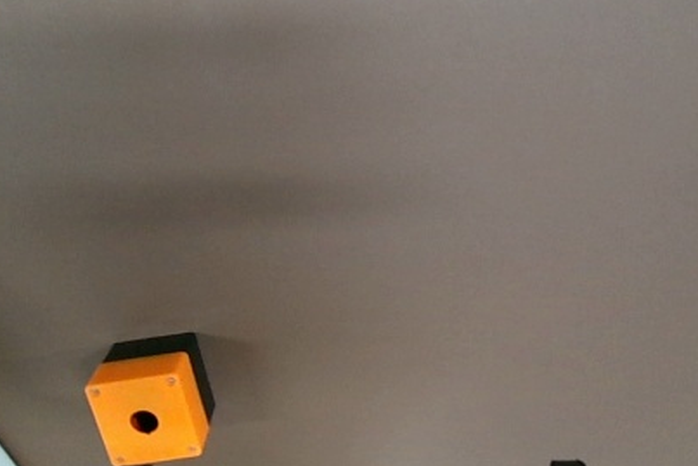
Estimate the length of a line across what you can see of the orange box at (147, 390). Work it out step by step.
True size: about 9.7 cm
Edges: (140, 341), (159, 461)
Size in the image = sqrt((159 - 140)^2 + (461 - 341)^2) = 121 px
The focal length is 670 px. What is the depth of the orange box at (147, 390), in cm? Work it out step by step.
Depth = focal length * true size / size in the image = 670 * 9.7 / 121 = 53.7 cm
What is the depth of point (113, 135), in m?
0.50
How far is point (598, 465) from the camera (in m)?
0.63
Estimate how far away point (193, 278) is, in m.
0.54
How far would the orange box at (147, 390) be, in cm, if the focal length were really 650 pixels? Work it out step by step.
Depth = focal length * true size / size in the image = 650 * 9.7 / 121 = 52.1 cm
